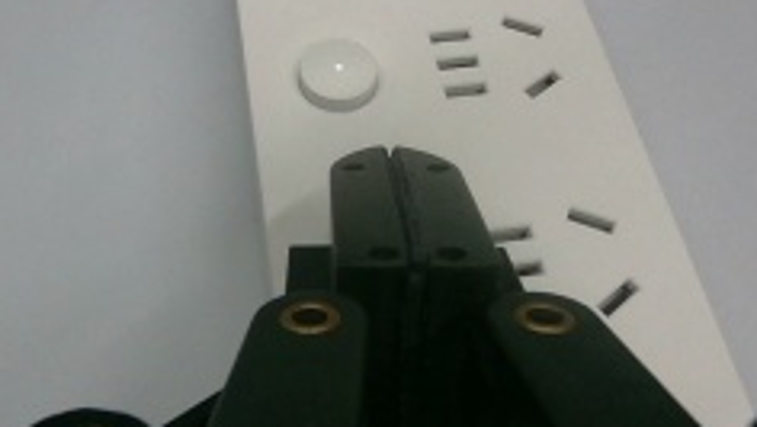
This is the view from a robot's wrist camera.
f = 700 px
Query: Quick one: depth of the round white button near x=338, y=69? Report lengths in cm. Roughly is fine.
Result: 13 cm.
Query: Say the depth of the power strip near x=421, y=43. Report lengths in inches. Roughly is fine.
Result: 5 in.
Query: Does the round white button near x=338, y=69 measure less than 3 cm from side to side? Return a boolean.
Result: True
